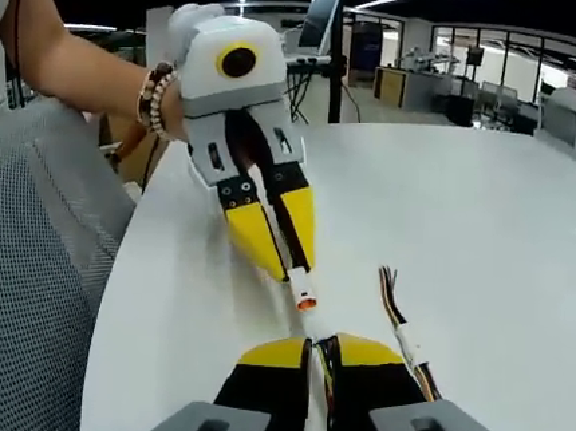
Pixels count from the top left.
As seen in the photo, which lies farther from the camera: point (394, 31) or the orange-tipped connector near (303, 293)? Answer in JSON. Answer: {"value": "point (394, 31)"}
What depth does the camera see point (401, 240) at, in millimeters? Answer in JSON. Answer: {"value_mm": 261}
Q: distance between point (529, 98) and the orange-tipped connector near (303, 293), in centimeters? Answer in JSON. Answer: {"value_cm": 649.4}
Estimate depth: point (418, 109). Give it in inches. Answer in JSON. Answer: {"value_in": 182.5}
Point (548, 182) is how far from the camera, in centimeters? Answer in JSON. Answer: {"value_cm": 39.8}
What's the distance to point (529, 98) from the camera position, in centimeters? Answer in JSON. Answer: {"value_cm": 378.1}
